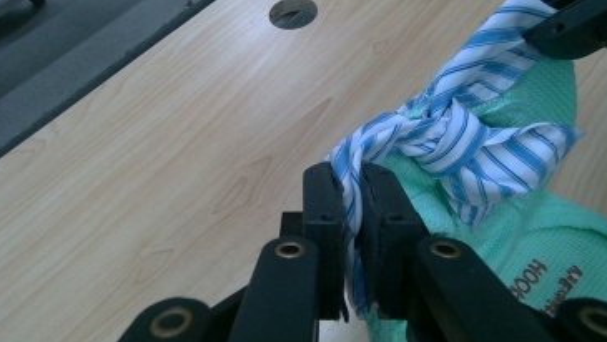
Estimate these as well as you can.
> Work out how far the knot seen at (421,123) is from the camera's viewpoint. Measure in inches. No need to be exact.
The camera is separated from the knot seen at (421,123) by 4 inches.
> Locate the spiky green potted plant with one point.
I can't tell, because I don't see any spiky green potted plant.
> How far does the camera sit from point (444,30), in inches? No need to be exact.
The distance between the camera and point (444,30) comes out to 13 inches.
